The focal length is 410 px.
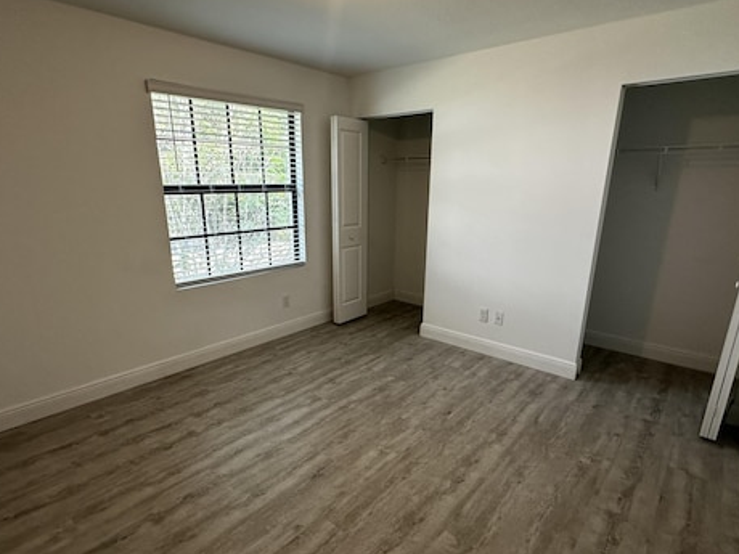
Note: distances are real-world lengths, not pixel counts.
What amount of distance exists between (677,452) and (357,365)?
222 cm

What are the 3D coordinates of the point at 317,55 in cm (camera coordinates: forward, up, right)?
(353, 182, -44)

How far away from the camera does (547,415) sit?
9.07 feet

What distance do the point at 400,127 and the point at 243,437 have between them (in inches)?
156

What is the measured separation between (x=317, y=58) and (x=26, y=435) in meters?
3.50

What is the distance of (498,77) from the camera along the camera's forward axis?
3.33m

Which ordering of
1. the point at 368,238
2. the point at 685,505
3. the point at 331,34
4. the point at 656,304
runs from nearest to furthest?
the point at 685,505, the point at 331,34, the point at 656,304, the point at 368,238

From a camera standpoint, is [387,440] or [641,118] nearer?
[387,440]

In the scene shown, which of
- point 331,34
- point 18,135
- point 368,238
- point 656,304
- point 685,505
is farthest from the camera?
point 368,238

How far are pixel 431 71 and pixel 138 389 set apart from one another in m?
3.53

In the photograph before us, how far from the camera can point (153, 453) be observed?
7.52 feet

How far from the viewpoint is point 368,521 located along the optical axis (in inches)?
72.9

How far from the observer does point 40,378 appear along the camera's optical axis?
8.54ft

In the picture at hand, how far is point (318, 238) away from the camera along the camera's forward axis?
4264 mm

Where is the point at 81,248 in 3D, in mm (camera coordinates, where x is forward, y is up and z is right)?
(2693, 180, -1914)

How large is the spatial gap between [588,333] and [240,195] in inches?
138

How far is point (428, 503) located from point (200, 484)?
3.89ft

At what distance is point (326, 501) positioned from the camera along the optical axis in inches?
77.2

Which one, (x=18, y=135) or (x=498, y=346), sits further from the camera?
(x=498, y=346)

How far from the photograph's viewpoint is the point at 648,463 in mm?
2294

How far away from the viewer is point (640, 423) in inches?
106

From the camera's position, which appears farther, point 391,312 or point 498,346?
point 391,312

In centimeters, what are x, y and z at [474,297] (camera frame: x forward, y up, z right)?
(377, -21, 96)
